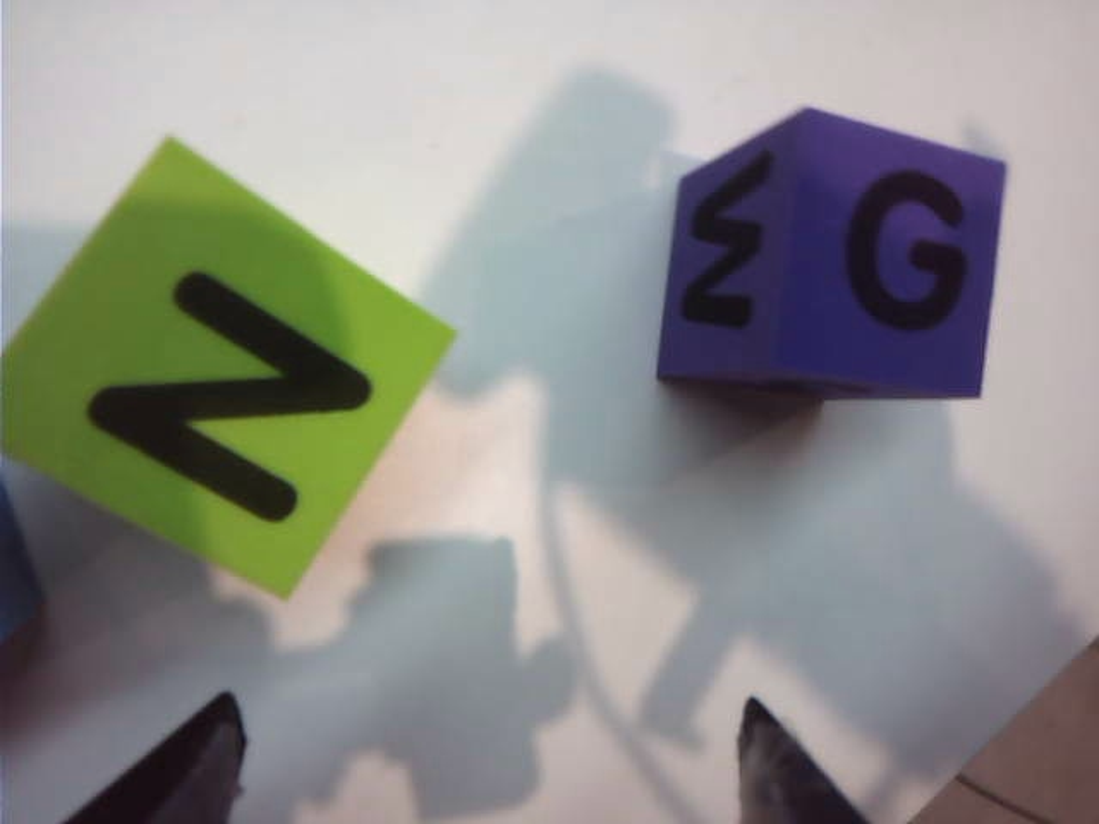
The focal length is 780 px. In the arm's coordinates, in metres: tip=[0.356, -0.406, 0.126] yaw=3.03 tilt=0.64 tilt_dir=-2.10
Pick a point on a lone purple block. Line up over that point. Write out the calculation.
Lone purple block: pixel (833, 254)
Where the gripper would land: (410, 605)
Offset right in the picture ≈ 0.071 m
Offset up in the picture ≈ 0.074 m
Picture right, in the arm's axes = (cos(yaw), sin(yaw)) = (cos(3.03), sin(3.03)) = (-0.994, 0.111)
Picture up, in the arm's axes = (-sin(yaw), cos(yaw)) = (-0.111, -0.994)
Move = offset right × picture right + offset up × picture up = 0.071 × (-0.994, 0.111) + 0.074 × (-0.111, -0.994) = (-0.079, -0.066) m
Goal = tip + move = (0.356, -0.406) + (-0.079, -0.066) = (0.277, -0.472) m
Length of the move = √((-0.079)² + (-0.066)²) = 0.103 m
Already lined up (within 0.02 m)? 0.103 ≥ 0.02, so no
